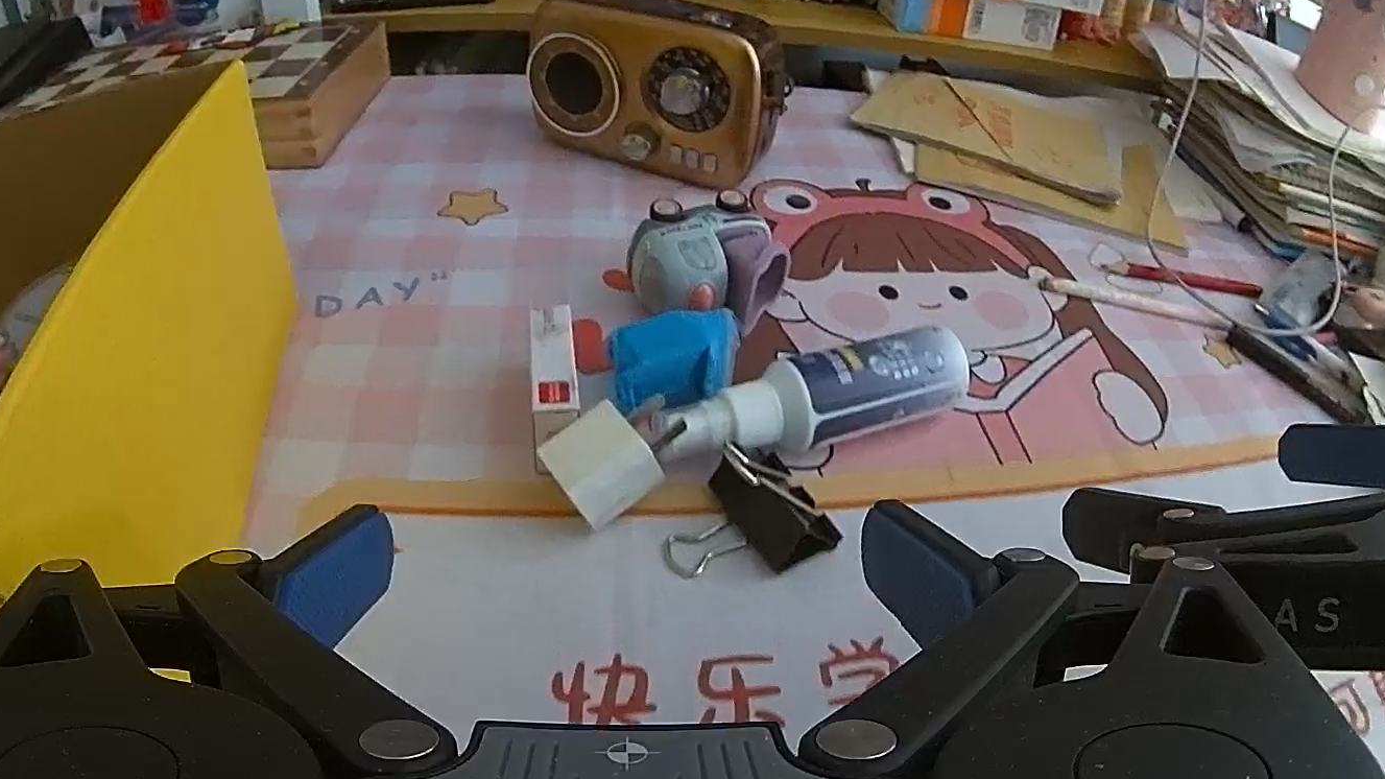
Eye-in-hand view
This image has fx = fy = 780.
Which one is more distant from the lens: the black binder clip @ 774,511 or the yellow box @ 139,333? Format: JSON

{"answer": "black binder clip"}

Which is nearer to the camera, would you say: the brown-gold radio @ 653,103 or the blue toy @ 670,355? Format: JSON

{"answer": "blue toy"}

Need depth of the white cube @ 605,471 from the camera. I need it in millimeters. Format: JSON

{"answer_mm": 229}

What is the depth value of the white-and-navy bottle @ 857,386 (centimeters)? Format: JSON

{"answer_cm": 25.5}

